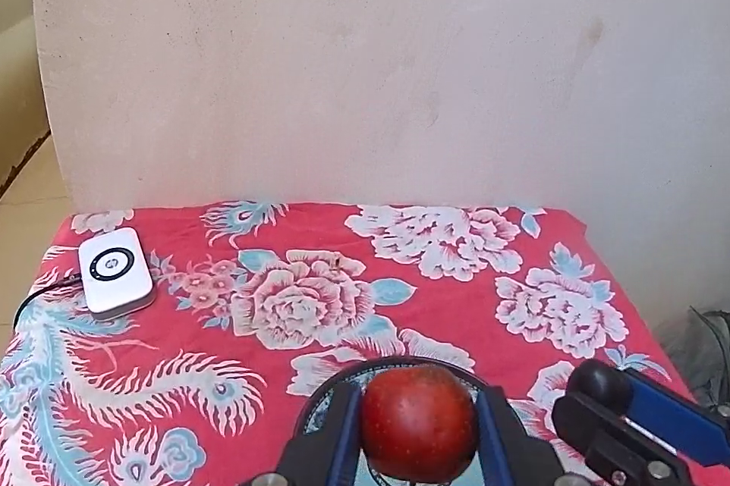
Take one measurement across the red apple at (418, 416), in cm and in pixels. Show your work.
Actual span ≈ 3.0 cm
Edges: (417, 365), (420, 484)
Apparent span = √((420 - 417)² + (484 - 365)²) = 119 px
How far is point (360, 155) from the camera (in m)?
0.432
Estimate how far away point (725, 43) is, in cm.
41.5
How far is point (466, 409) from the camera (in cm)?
11.0
